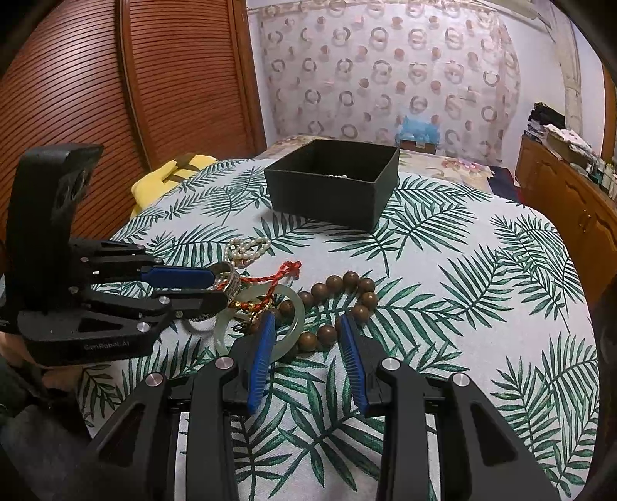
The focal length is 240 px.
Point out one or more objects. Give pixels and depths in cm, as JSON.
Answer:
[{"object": "leaf-print bed", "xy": [481, 301], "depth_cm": 15.9}, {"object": "black box", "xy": [333, 180], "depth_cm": 21.7}]

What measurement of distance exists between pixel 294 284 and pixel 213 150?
1158 millimetres

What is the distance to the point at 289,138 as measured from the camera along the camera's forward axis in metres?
1.437

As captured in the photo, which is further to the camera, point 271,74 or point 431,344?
point 271,74

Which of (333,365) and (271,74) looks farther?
(271,74)

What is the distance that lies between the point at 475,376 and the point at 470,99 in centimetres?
217.5

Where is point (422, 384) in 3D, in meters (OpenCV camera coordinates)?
(0.037, 0.040, 0.063)

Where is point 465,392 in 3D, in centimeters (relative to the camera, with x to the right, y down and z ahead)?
(5.1, 4.3, 5.5)

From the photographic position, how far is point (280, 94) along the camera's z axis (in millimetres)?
1896

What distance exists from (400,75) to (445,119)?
0.528 metres

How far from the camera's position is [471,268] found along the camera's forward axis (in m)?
0.185

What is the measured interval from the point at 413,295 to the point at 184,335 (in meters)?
0.190

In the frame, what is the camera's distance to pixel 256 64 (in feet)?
5.567

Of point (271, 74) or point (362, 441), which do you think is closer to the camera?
point (362, 441)

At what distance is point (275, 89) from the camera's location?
1867 mm

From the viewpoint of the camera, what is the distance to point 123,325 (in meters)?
0.089

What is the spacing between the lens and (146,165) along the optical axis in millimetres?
766

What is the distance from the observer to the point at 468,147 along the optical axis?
1521 mm
